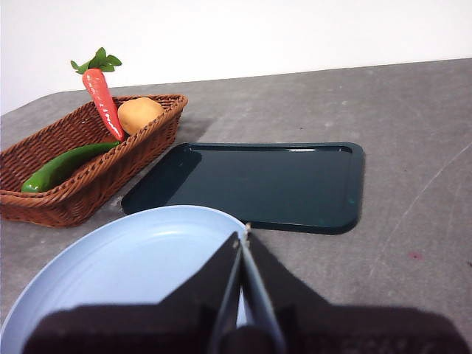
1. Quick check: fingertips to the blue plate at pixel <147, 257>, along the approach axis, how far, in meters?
Approx. 0.164m.
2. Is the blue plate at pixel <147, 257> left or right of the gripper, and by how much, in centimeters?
My estimate is 9.0cm left.
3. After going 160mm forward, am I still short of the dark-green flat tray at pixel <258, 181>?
yes
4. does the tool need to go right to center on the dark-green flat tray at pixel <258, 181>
yes
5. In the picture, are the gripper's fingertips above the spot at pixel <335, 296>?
Yes.
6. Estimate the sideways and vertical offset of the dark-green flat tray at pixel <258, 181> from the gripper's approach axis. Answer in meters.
It's 0.019m right and 0.075m down in the gripper's frame.
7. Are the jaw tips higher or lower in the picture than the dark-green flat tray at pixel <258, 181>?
The jaw tips are lower in the picture.
